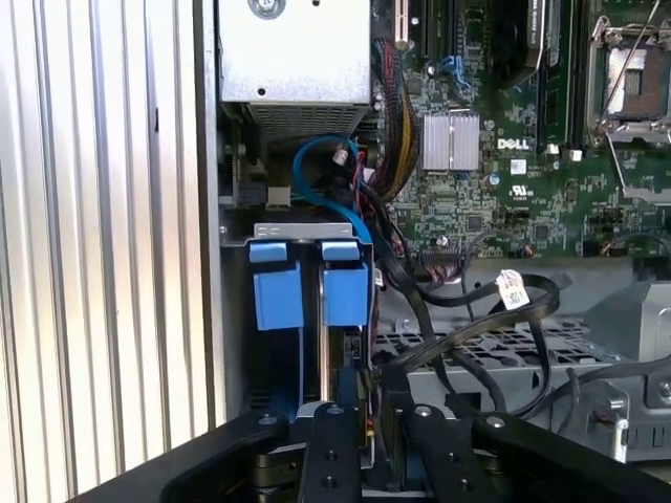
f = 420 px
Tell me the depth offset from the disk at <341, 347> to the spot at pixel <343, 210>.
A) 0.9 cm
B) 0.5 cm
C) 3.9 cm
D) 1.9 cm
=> C
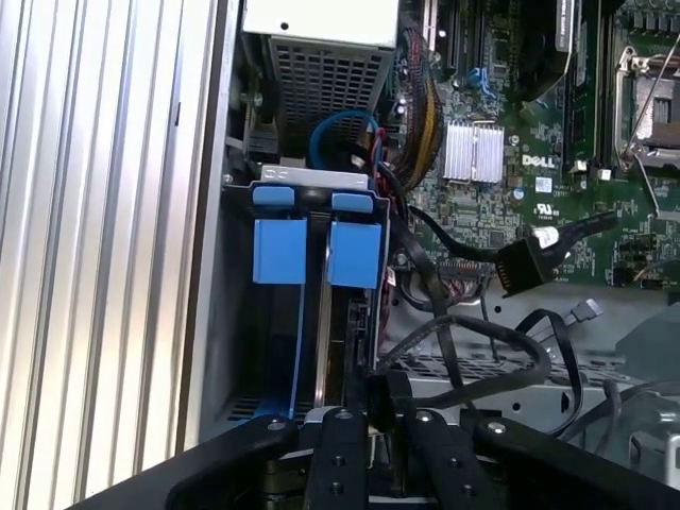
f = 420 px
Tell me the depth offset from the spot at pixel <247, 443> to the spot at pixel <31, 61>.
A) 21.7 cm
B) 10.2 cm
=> A
